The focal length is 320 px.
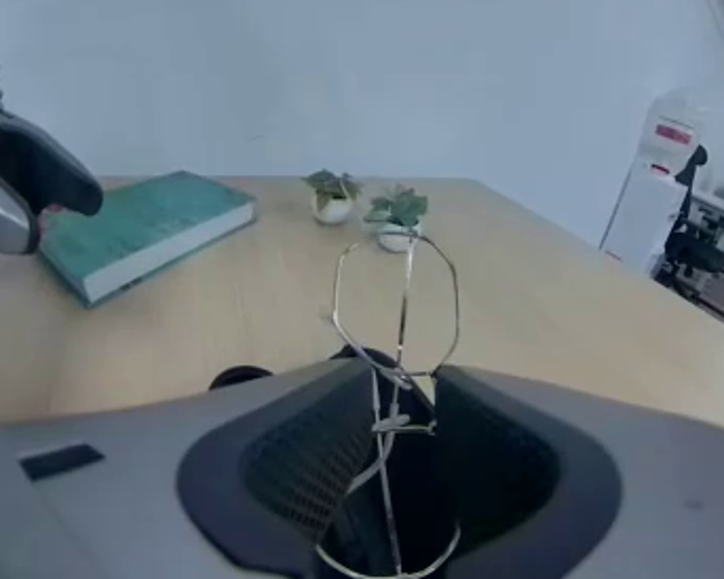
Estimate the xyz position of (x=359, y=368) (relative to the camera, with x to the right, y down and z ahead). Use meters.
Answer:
(-0.001, 0.027, 0.110)

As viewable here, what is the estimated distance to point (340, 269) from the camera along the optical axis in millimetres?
391

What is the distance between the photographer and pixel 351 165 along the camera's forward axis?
73.5 centimetres

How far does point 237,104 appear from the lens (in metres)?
0.561

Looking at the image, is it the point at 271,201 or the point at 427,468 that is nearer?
the point at 427,468

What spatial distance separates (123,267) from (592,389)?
0.465m

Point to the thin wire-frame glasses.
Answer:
[397,301]

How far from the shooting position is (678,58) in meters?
0.979

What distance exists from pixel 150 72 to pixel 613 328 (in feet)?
2.850

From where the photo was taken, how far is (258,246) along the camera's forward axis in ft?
1.334

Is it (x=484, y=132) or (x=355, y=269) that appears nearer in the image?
(x=355, y=269)

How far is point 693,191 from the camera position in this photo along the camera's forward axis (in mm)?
1671

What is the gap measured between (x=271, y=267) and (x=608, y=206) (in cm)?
182.9

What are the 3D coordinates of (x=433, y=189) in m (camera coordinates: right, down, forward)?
(0.170, -0.235, 0.716)

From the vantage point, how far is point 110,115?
482 millimetres

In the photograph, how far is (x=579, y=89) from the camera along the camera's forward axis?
2.805ft

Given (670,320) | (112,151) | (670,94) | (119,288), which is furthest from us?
(670,94)

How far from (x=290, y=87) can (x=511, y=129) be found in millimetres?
704
